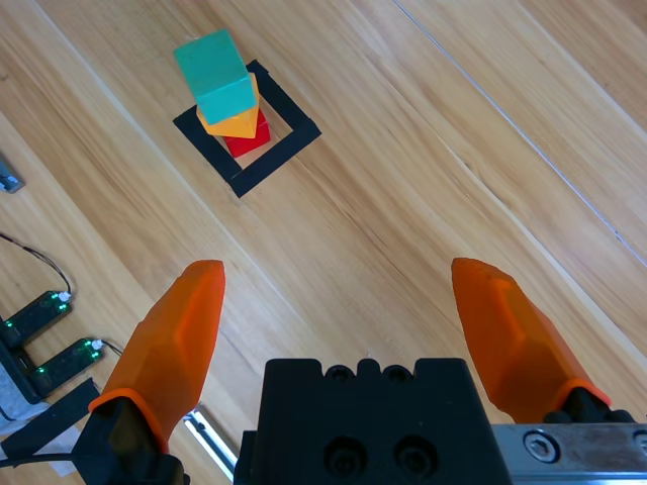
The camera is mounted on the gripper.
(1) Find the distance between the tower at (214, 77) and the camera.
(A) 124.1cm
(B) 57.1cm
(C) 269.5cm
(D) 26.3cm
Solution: (D) 26.3cm
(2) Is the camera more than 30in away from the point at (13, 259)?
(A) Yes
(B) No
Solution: (B) No
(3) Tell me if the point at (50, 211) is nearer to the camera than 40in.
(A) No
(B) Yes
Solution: (B) Yes
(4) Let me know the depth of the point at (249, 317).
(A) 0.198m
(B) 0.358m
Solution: (B) 0.358m
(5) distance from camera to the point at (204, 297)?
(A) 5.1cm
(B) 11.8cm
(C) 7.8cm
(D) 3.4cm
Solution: (B) 11.8cm
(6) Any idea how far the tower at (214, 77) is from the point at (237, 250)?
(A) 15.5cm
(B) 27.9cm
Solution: (A) 15.5cm
